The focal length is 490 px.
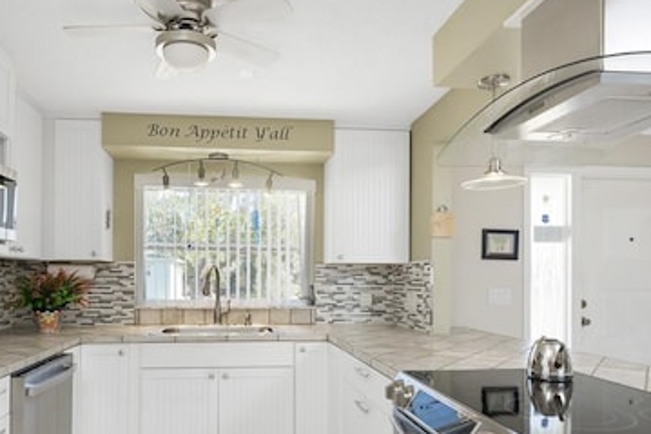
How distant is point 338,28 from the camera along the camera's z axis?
2.17 metres

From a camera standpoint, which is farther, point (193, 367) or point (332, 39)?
point (193, 367)

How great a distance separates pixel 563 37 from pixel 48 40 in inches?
78.3

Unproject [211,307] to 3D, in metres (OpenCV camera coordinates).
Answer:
(-0.83, 0.66, 3.42)

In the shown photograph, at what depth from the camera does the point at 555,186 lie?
3.75 m

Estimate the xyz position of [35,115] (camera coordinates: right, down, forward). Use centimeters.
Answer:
(-176, -61, 286)

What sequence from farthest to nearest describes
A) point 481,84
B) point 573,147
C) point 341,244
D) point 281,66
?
point 341,244 > point 281,66 > point 481,84 > point 573,147

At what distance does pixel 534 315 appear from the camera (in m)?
3.59

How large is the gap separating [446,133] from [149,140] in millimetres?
1820

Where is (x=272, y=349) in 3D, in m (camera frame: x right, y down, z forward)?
(-0.32, 0.80, 2.84)

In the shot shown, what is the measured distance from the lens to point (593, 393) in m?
1.44

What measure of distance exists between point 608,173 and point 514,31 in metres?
2.58

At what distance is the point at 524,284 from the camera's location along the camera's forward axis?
11.5 feet

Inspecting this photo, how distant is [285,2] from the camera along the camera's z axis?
5.19ft

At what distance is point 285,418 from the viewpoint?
2.80 m

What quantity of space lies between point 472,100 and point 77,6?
1.90 meters

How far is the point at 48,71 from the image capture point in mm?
2429

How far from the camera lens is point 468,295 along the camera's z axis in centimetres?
343

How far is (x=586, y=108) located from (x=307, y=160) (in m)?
2.39

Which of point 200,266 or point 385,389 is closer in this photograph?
point 385,389

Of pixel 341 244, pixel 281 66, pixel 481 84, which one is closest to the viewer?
pixel 481 84

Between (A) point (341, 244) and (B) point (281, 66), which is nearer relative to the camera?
(B) point (281, 66)

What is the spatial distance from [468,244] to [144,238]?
2.28m
